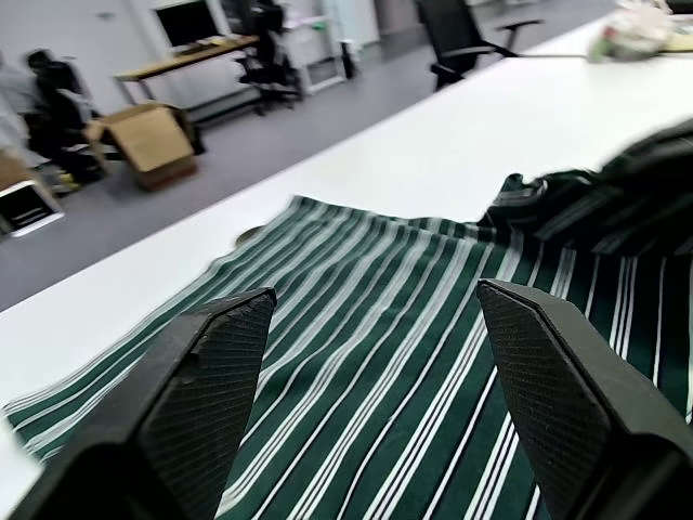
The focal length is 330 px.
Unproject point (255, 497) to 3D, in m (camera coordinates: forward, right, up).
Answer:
(0.191, -0.059, -0.128)

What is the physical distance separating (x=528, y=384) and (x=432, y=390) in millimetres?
153

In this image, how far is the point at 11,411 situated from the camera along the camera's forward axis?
0.284 metres

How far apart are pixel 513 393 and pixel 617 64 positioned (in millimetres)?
850

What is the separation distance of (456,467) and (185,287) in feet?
1.102

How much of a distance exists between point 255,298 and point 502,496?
16.3 cm

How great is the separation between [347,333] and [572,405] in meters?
0.219

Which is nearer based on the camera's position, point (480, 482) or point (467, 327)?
point (480, 482)

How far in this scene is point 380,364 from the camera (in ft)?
0.789

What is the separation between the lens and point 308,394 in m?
0.234

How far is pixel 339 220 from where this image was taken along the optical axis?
408mm

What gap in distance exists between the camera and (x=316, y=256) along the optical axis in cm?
36.5

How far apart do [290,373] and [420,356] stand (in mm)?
99

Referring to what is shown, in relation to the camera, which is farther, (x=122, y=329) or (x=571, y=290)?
(x=122, y=329)

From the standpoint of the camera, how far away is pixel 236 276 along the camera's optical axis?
1.224 ft

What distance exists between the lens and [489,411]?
197 millimetres

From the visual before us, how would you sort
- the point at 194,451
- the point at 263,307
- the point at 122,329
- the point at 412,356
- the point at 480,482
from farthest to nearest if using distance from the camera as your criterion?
the point at 122,329 > the point at 412,356 > the point at 480,482 > the point at 263,307 > the point at 194,451

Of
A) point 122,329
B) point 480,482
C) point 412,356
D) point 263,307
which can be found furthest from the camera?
point 122,329

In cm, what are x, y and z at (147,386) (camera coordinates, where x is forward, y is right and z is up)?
(5.6, -3.6, -1.8)

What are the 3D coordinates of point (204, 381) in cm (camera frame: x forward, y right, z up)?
(6.4, -3.0, -2.0)

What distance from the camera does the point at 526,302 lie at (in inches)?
2.96

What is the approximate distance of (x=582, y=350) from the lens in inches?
2.37
